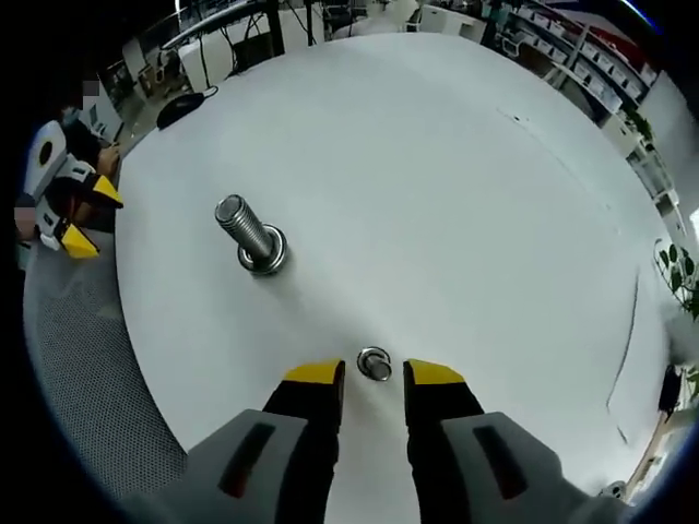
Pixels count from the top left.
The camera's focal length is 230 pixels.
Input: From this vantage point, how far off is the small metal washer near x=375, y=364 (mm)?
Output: 137 mm, roughly.
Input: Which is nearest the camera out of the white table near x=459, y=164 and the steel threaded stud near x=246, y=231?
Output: The steel threaded stud, I think.
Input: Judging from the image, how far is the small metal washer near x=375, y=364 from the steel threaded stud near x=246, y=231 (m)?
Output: Around 0.112 m.
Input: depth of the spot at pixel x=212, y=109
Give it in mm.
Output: I'd estimate 261 mm.
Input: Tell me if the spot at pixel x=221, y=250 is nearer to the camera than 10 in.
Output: Yes.
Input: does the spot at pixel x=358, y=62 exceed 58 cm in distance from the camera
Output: No.
